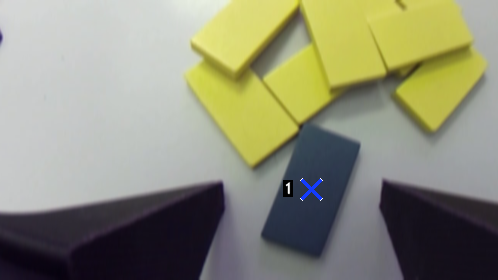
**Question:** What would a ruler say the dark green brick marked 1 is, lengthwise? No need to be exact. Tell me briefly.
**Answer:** The span of the dark green brick marked 1 along its longest direction is 42 mm.

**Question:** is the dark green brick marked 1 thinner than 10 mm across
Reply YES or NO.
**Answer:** NO.

